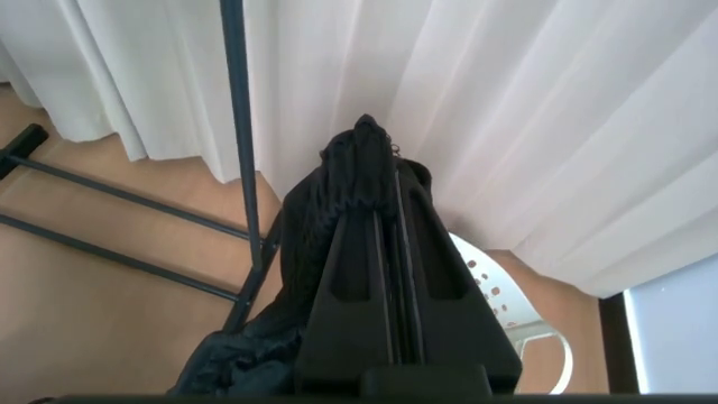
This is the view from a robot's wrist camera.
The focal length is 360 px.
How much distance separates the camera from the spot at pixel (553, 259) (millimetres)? It's 1022 mm away.
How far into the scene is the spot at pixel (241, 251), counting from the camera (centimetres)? Roughly 99.7 cm from the viewpoint.
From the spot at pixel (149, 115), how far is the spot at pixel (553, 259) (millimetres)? About 1150 mm.
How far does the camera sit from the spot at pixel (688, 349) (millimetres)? The depth is 833 mm.
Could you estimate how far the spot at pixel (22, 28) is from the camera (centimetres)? Somewhere near 80.4 cm.
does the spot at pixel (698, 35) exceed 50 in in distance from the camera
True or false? False.
